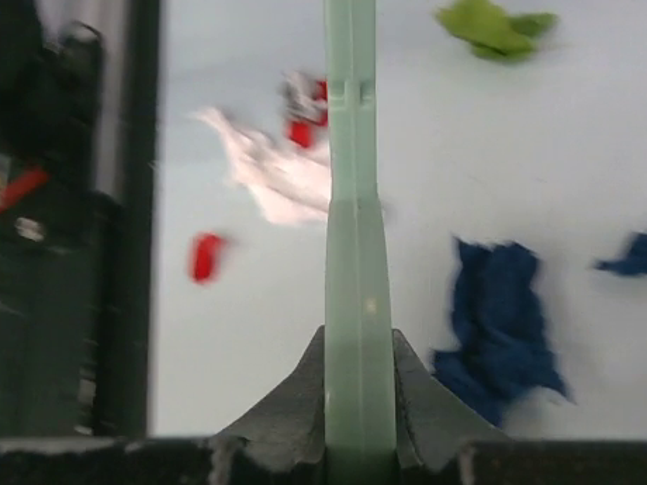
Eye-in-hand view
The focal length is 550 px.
point 360,324 depth estimate (centimetres) = 8.3
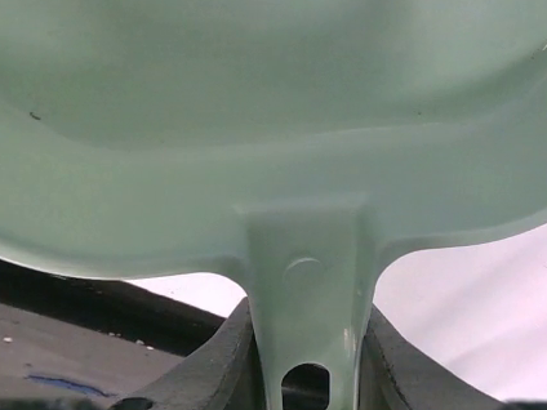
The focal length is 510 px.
point 236,302 depth estimate (centimetres) = 23.8
